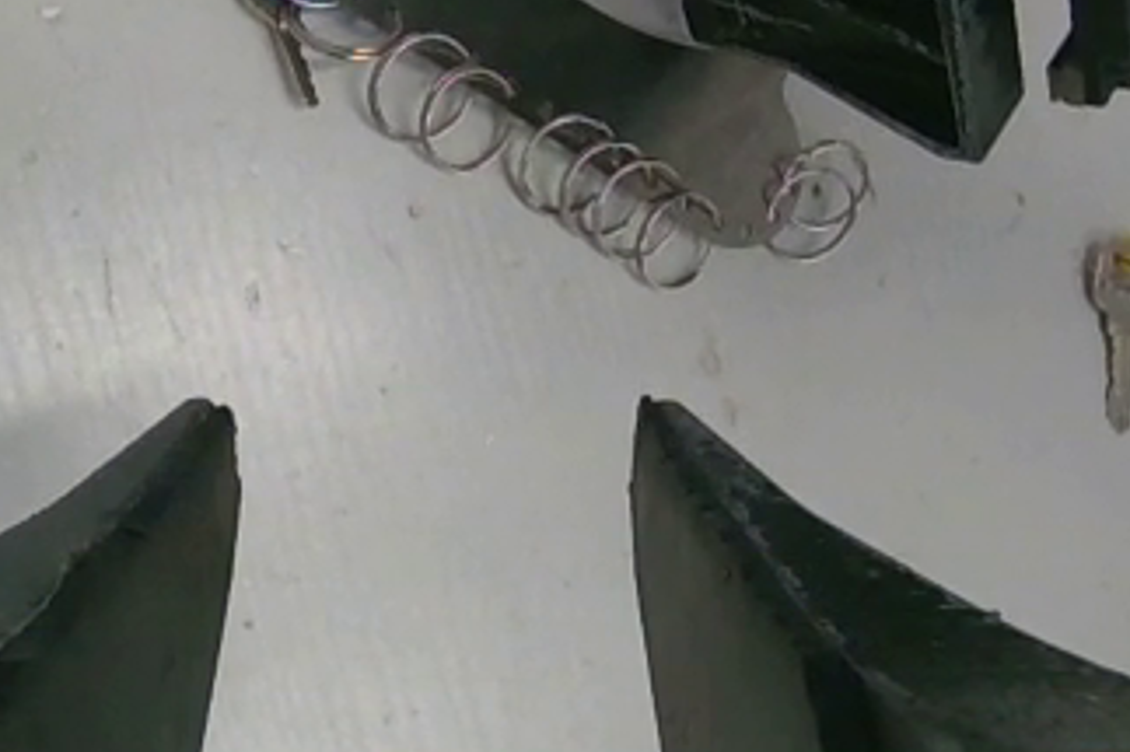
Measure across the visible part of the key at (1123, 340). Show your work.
Real span ~ 5.3 cm
Opposite edges: (1123, 243), (1123, 431)
Apparent span = 431 - 243 = 188 px
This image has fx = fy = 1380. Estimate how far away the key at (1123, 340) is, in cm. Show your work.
Depth = focal length * real span / apparent span = 1380 * 5.3 / 188 = 38.9 cm
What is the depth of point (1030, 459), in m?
0.36
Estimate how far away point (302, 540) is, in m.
0.27
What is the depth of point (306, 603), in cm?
26.8
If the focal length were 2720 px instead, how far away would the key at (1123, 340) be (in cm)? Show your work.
Depth = focal length * real span / apparent span = 2720 * 5.3 / 188 = 76.7 cm
